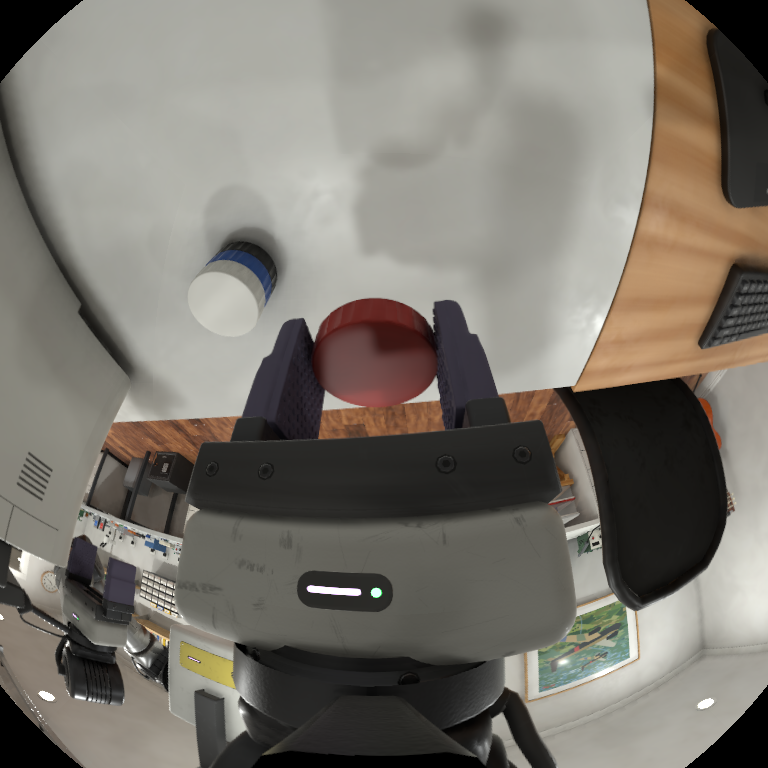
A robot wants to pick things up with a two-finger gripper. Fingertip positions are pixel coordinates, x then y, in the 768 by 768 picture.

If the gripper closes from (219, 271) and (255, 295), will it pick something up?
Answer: No

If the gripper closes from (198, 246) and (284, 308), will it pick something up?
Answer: Yes

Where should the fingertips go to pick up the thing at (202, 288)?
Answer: [[199, 254], [277, 309]]

